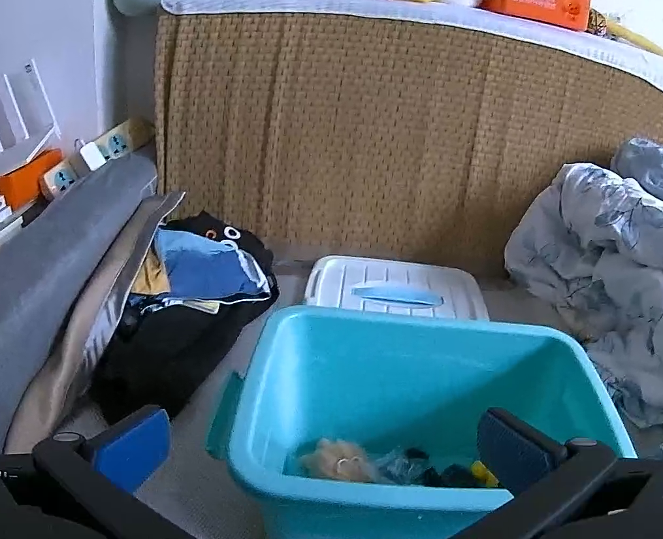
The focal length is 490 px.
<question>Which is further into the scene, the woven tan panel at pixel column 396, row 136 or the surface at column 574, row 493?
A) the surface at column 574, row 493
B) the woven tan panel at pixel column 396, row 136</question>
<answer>B)</answer>
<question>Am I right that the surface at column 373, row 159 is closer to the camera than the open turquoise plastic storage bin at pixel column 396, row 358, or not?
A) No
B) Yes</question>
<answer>A)</answer>
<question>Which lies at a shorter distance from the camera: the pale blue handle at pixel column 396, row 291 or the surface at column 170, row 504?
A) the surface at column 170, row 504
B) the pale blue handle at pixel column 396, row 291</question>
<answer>A)</answer>
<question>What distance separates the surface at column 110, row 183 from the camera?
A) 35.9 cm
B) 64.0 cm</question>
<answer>B)</answer>
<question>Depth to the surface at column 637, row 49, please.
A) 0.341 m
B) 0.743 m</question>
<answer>B)</answer>
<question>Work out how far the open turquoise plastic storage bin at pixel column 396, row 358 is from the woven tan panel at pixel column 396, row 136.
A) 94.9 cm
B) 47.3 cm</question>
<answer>B)</answer>
